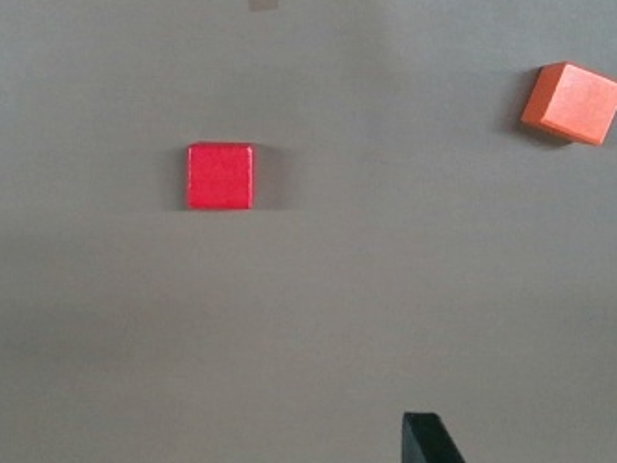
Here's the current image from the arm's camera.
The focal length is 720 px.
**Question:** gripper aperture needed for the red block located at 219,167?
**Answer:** About 0.050m

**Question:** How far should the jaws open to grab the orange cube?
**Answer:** About 0.060m

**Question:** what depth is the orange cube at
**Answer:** About 0.534m

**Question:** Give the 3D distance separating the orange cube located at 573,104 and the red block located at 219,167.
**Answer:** About 0.269m

